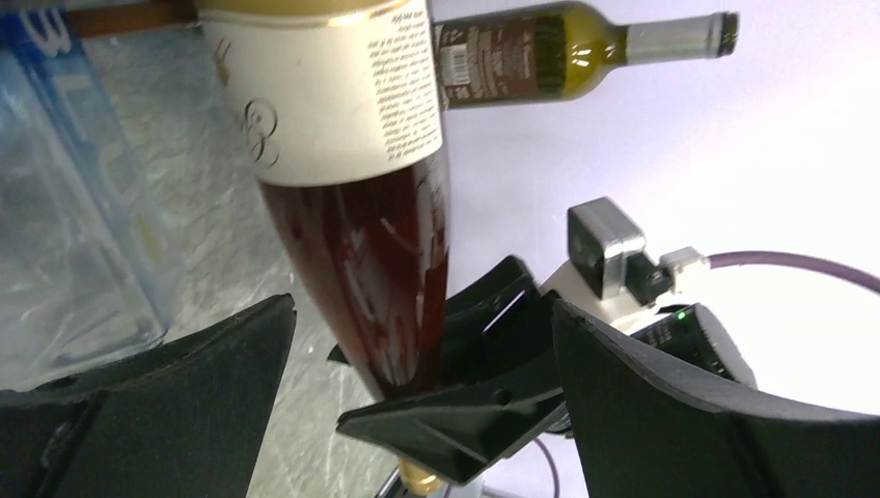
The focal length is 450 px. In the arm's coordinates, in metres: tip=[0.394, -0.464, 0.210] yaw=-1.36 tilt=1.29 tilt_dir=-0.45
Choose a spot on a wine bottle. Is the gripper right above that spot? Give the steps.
Wine bottle: pixel (325, 62)
Spot straight below the gripper: (96, 277)
Gap right in the image ≈ -0.031 m (measured parallel to the ground, though from here the point appears right of the landing spot)
Gap up in the image ≈ 0.071 m
Image right, in the arm's axes = (cos(yaw), sin(yaw)) = (cos(-1.36), sin(-1.36)) = (0.209, -0.978)
Image up, in the arm's axes = (-sin(yaw), cos(yaw)) = (0.978, 0.209)
Move = gap right × image right + gap up × image up = -0.031 × (0.209, -0.978) + 0.071 × (0.978, 0.209) = (0.063, 0.045) m
Target = tip + move = (0.394, -0.464) + (0.063, 0.045) = (0.457, -0.419) m
Length of the move = √(0.063² + 0.045²) = 0.077 m
Lined up (within 0.02 m)? 0.077 ≥ 0.02, so no
